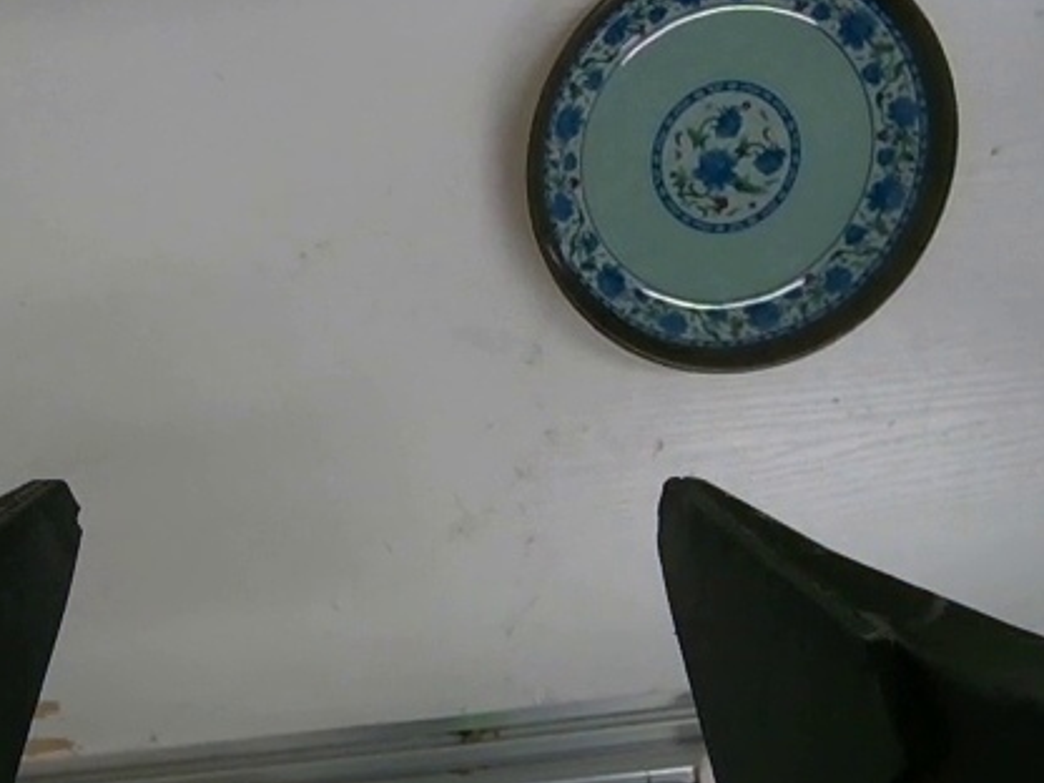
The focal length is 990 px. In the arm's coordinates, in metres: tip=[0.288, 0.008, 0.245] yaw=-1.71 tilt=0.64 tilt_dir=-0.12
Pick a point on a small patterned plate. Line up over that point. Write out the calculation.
Small patterned plate: at (746, 129)
Where the gripper would land: (390, 283)
Offset right in the picture ≈ 0.128 m
Offset up in the picture ≈ 0.056 m
Picture right, in the arm's axes = (cos(yaw), sin(yaw)) = (cos(-1.71), sin(-1.71)) = (-0.139, -0.990)
Picture up, in the arm's axes = (-sin(yaw), cos(yaw)) = (0.990, -0.139)
Move = offset right * picture right + offset up * picture up = 0.128 * (-0.139, -0.990) + 0.056 * (0.990, -0.139) = (0.038, -0.135) m
Goal = tip + move = (0.288, 0.008) + (0.038, -0.135) = (0.326, -0.127) m
Length of the move = sqrt(0.038^2 + (-0.135)^2) = 0.140 m
Already lined up (within 0.02 m)? 0.140 >= 0.02, so no
